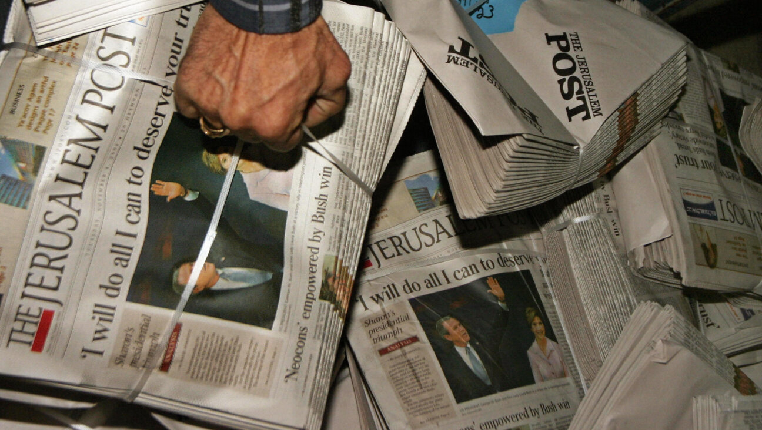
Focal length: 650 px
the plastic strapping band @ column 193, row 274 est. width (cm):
0.6
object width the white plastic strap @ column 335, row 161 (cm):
0.6
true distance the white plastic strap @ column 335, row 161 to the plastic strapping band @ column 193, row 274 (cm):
12.6
